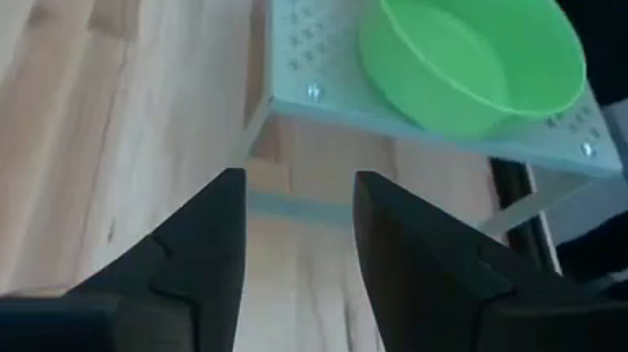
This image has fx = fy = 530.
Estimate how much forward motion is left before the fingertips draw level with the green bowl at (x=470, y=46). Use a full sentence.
The remaining forward travel before the fingers are even with the green bowl at (x=470, y=46) is 8.5 in.
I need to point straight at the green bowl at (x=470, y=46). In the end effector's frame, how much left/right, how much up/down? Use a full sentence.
Move the gripper 4.8 in to the right and 1.0 in down.
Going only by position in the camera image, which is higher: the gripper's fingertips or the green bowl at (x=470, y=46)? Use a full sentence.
The green bowl at (x=470, y=46) is higher in the camera image.
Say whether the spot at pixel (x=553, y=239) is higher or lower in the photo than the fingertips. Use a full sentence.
In the photo, the spot at pixel (x=553, y=239) appears lower than the fingertips.
